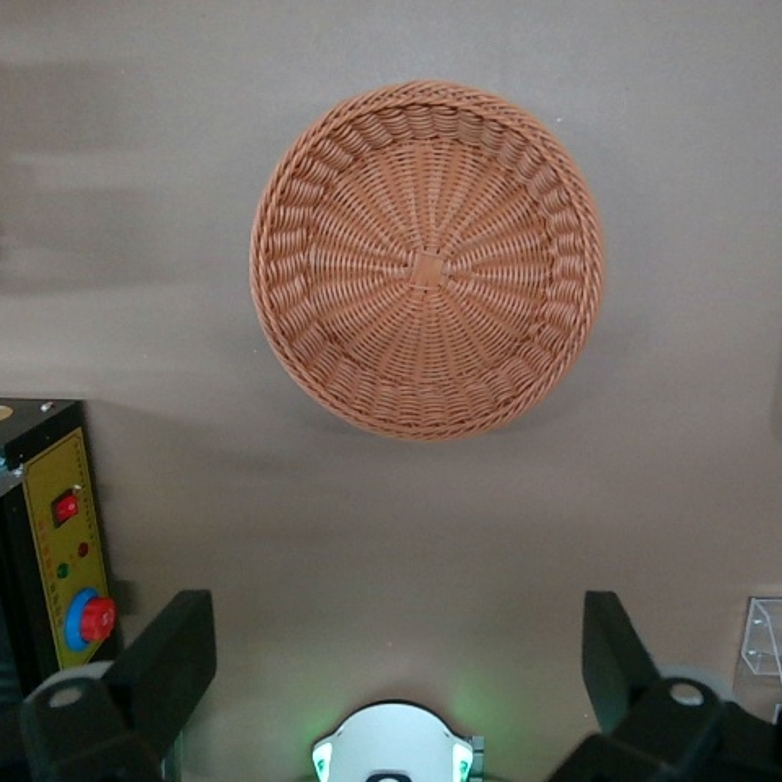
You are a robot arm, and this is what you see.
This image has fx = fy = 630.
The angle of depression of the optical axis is 72 deg.
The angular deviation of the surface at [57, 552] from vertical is 0 deg.
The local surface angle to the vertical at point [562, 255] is 37 deg.
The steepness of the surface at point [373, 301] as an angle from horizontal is 2 deg.
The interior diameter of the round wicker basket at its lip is 0.275m.
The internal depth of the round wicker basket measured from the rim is 0.044m.
